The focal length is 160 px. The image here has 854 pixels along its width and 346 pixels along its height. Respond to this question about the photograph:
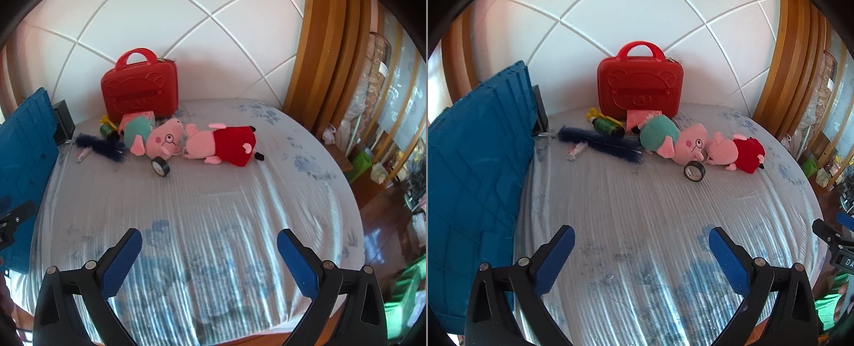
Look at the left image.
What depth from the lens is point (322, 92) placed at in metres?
0.640

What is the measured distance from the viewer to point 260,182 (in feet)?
1.380

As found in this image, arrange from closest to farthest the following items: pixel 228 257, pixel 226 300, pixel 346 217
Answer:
pixel 226 300
pixel 228 257
pixel 346 217

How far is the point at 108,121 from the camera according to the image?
20.79 inches

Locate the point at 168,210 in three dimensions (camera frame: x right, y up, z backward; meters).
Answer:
(-0.096, -0.068, -0.360)

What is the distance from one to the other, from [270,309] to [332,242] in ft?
0.758

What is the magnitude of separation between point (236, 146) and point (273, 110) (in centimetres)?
46.5

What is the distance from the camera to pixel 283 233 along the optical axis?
9.9 centimetres

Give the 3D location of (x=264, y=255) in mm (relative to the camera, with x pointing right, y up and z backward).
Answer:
(110, -155, -304)

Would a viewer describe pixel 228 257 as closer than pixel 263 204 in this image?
Yes

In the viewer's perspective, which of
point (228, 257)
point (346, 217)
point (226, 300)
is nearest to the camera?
point (226, 300)

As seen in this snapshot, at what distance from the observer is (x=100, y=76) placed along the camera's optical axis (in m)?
0.488

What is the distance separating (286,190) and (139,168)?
1.360ft

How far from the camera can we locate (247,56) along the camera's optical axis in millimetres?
592

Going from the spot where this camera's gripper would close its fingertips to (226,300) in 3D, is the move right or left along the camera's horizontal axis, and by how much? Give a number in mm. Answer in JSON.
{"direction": "right", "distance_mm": 26}

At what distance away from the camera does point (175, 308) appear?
228mm

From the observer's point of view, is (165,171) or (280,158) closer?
(165,171)

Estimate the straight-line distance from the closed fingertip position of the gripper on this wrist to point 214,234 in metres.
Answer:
0.215

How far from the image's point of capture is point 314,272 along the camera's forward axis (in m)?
0.059

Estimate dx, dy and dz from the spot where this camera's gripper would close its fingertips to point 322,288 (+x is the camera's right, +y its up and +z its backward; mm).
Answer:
(48, -11, 81)

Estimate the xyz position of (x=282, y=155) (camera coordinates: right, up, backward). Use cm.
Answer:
(23.0, 8.2, -49.7)

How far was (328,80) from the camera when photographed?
0.581 m

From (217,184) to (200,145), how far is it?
110mm

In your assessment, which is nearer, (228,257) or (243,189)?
(228,257)

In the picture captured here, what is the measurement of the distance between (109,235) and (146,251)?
10.2 cm

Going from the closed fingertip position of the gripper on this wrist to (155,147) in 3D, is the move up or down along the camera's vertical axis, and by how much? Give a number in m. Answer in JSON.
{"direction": "up", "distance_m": 0.125}

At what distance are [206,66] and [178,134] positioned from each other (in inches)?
16.95
